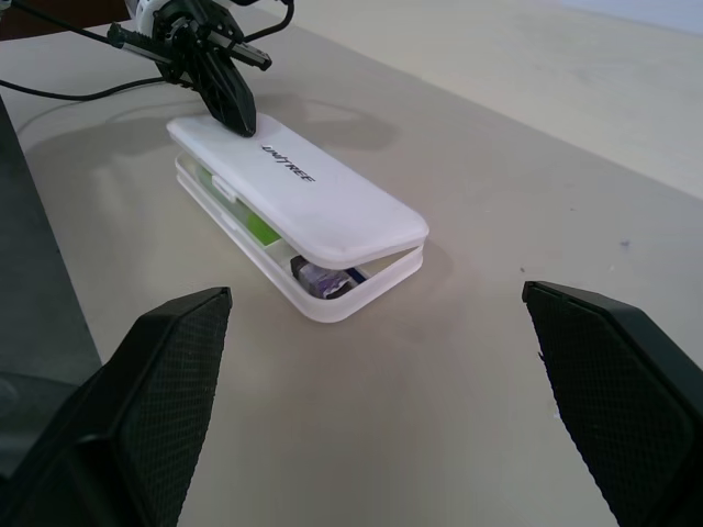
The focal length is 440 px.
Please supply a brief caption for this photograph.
Robotic gripper at a partly open case

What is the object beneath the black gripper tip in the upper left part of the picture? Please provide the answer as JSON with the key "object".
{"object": "white plastic case"}

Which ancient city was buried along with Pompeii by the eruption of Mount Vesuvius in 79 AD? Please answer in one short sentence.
Herculaneum was also buried by the eruption of Mount Vesuvius.

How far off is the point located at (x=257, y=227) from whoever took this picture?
~0.265 m

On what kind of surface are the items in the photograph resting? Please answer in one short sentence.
The items are resting on a plain, light-coloured flat surface.

